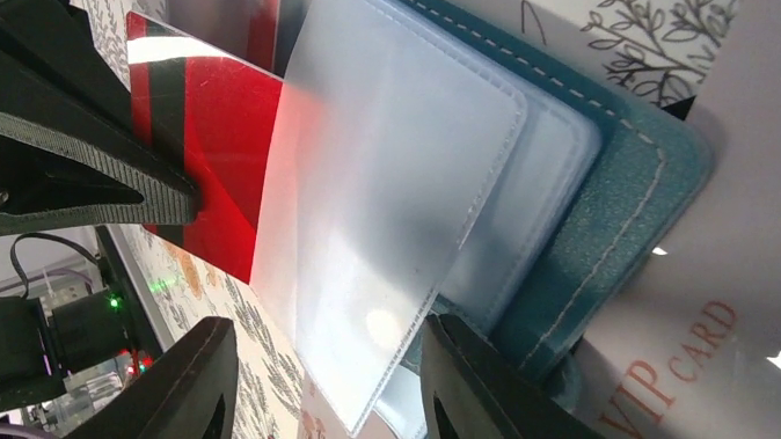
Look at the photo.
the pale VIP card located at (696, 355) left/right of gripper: Right
